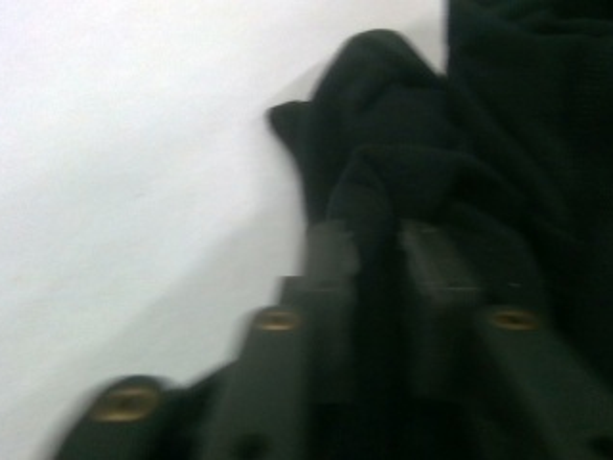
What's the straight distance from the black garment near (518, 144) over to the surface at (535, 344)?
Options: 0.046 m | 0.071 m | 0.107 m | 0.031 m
0.107 m
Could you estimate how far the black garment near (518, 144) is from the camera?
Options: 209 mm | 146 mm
146 mm
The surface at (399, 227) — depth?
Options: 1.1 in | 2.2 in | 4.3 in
4.3 in
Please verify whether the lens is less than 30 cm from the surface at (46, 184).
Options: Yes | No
Yes
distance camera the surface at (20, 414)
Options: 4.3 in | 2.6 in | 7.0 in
4.3 in
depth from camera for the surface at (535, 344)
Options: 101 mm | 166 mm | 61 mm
61 mm
